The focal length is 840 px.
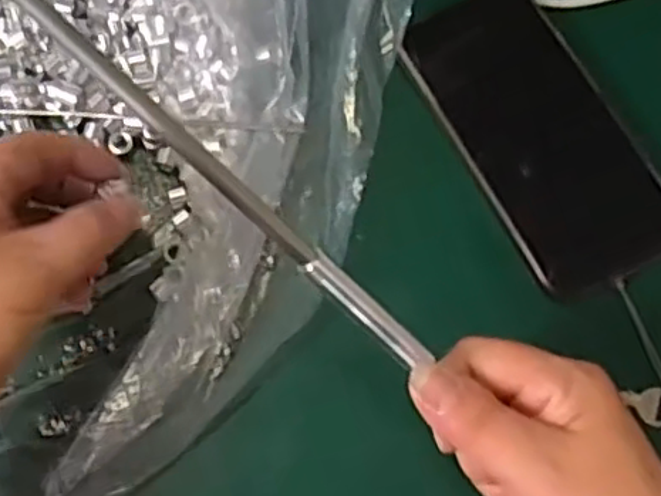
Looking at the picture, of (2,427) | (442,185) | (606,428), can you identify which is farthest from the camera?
(442,185)

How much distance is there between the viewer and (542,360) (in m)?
0.34

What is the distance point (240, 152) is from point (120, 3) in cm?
10.5

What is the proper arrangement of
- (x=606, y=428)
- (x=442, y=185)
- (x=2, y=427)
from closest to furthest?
(x=606, y=428) < (x=2, y=427) < (x=442, y=185)

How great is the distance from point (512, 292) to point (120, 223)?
0.19m

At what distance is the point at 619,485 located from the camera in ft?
1.02

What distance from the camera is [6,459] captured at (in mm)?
371

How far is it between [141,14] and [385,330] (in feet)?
0.70

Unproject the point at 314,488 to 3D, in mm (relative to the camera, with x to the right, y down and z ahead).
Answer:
(-8, 108, 381)

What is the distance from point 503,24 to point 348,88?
0.10 metres

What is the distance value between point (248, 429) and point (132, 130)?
0.16m

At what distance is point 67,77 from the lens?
1.344 feet

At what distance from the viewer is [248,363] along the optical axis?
388 mm

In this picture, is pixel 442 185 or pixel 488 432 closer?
pixel 488 432

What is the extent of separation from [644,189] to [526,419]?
16.1 centimetres

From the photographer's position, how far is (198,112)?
41.2 cm

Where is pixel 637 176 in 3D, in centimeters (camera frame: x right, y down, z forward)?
(14.7, -3.5, 43.5)

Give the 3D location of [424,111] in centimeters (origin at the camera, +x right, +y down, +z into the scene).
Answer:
(4.6, -7.0, 43.7)

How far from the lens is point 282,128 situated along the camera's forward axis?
1.323 ft

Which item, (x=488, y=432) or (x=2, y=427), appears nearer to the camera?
(x=488, y=432)

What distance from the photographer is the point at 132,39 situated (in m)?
0.42

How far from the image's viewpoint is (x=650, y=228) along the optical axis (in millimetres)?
430

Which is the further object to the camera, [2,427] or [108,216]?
[2,427]
